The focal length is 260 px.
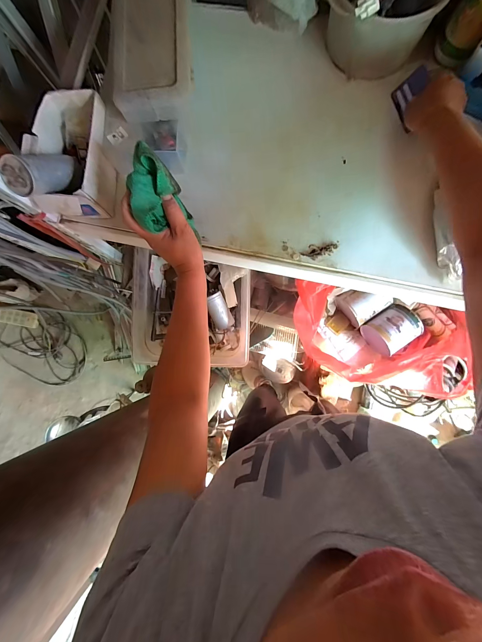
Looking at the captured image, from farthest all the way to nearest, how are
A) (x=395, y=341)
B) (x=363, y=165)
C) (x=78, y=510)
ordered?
1. (x=395, y=341)
2. (x=363, y=165)
3. (x=78, y=510)

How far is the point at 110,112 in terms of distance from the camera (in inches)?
16.82

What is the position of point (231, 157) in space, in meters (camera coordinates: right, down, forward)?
(-0.017, -0.285, 0.455)

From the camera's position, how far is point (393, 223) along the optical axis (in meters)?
0.43

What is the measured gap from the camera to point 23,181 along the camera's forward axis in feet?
1.20

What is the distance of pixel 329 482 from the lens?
0.22 metres

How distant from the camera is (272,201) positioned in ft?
1.50

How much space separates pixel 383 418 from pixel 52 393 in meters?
1.77

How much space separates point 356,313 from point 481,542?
0.50 meters

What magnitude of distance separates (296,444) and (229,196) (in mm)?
403

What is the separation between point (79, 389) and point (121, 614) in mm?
1571

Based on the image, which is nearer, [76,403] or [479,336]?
[479,336]

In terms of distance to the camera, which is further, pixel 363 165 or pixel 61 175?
pixel 363 165

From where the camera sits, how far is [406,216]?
0.43 meters

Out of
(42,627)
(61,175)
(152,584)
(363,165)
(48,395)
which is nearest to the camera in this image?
(152,584)

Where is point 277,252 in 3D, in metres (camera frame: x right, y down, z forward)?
(0.062, -0.117, 0.442)

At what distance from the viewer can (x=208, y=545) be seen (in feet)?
0.65

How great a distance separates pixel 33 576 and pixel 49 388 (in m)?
1.46

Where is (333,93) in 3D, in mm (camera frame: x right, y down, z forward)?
(163, -403, 461)

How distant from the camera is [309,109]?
0.46m

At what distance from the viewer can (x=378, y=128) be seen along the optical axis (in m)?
0.45

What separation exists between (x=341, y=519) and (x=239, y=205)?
0.44 meters

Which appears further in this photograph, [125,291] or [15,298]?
[15,298]
